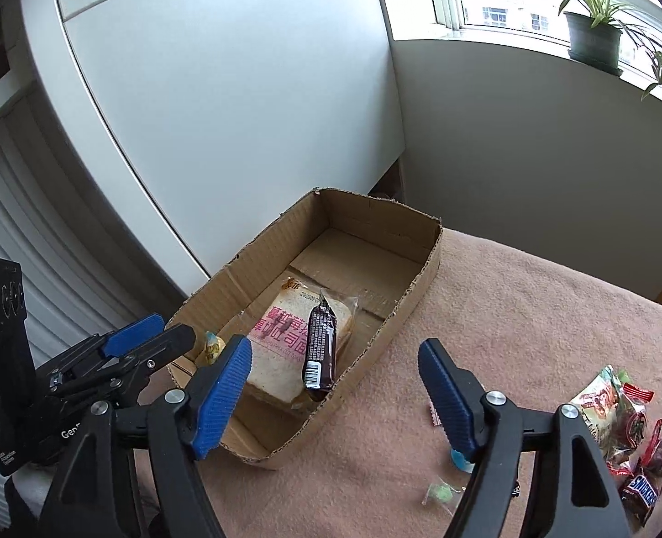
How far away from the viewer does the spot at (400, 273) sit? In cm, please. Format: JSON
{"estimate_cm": 29.5}
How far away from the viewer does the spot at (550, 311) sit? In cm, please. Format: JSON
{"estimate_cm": 21.8}
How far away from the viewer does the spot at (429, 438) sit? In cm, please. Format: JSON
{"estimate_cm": 18.4}
